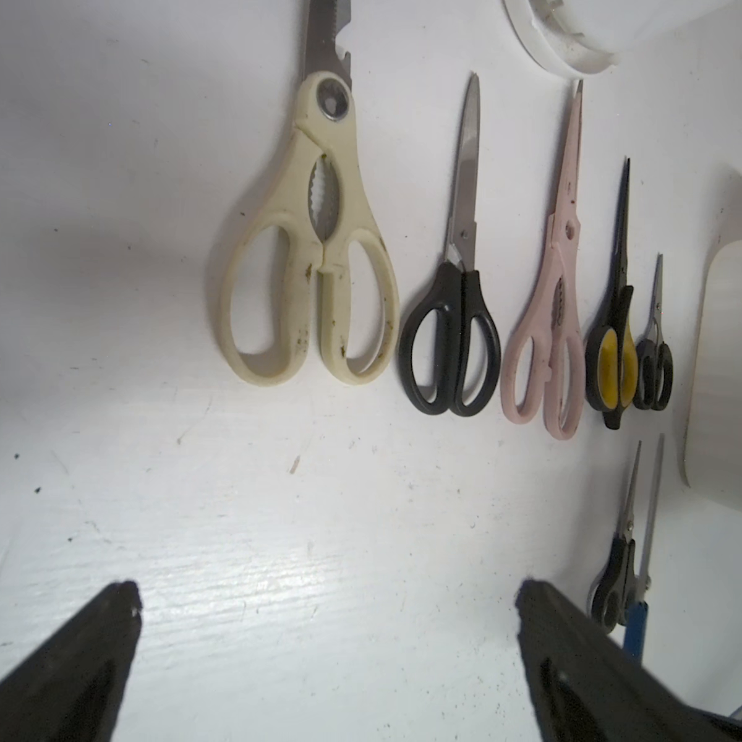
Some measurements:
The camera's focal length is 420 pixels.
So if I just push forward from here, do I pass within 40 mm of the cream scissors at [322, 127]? no
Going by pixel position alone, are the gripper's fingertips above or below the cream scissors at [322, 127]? below
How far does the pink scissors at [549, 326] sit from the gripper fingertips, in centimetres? 22.3 cm
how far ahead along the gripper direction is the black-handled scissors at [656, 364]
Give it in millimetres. 236 mm
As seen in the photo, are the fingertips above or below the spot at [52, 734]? above
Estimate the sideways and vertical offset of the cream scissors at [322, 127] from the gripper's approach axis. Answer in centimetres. left by 0.3 cm; up by 9.2 cm
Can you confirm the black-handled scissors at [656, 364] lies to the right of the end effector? yes
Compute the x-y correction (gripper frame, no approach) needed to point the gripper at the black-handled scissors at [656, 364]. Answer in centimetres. right by 26.3 cm; down by 6.4 cm
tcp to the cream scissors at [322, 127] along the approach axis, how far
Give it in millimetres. 129 mm
